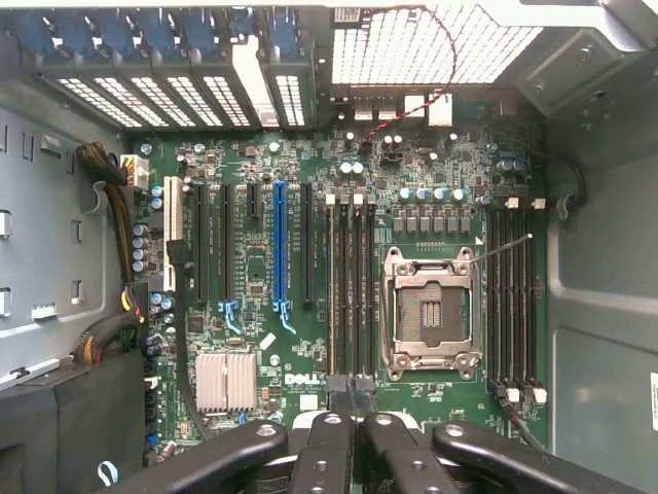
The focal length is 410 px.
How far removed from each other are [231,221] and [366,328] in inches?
5.23

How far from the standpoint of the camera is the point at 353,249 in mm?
316

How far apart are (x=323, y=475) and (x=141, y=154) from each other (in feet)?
1.00

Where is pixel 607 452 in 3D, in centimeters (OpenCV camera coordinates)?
(17.7, 12.7, 25.4)

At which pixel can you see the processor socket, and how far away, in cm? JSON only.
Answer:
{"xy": [432, 310], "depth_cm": 31.5}

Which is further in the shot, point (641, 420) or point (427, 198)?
point (427, 198)

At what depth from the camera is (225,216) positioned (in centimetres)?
31.1

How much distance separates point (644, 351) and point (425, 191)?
0.17 m

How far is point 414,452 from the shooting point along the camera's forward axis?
90 millimetres

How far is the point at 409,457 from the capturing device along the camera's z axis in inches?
3.46

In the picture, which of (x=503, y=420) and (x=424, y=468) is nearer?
(x=424, y=468)

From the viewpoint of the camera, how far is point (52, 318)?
23.4cm

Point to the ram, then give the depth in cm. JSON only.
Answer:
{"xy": [331, 298], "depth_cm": 31.2}

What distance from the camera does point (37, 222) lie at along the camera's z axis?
8.78 inches

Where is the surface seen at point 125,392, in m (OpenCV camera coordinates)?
(-0.133, 0.092, 0.264)

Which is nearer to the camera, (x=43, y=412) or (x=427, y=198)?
(x=43, y=412)

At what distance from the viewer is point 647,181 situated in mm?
225

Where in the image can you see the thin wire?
(504, 248)

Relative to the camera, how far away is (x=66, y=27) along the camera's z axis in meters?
0.20

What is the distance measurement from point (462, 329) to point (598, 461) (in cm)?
11.8
